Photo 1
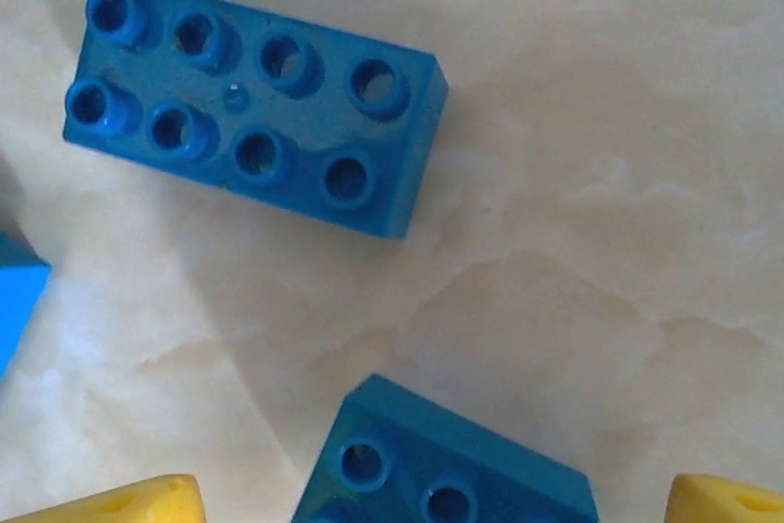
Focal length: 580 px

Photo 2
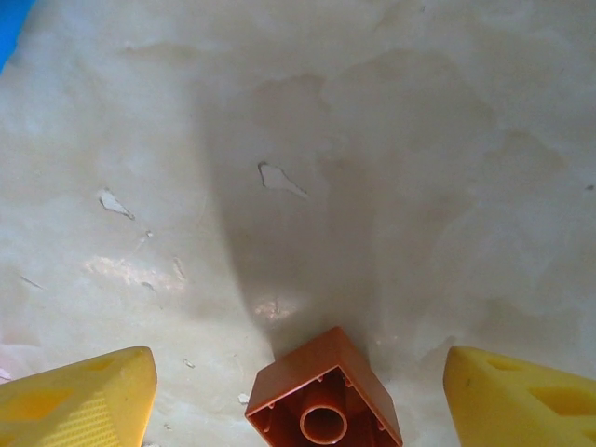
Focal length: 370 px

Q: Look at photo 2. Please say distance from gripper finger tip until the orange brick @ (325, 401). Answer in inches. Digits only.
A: 0.7
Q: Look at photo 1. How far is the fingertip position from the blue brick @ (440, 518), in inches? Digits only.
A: 0.2
